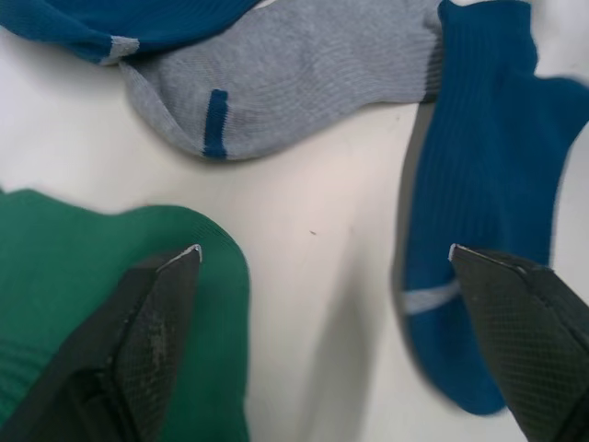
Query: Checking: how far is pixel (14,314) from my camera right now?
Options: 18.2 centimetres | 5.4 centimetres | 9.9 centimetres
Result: 9.9 centimetres
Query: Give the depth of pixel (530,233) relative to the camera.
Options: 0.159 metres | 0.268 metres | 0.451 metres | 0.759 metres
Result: 0.159 metres
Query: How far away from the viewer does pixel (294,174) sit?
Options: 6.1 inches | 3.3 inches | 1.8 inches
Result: 6.1 inches
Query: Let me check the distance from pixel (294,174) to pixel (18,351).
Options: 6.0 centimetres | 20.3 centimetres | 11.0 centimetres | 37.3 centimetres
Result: 11.0 centimetres
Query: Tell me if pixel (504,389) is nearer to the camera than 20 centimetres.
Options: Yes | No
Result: Yes
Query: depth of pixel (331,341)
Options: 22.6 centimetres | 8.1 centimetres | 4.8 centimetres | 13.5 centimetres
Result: 13.5 centimetres
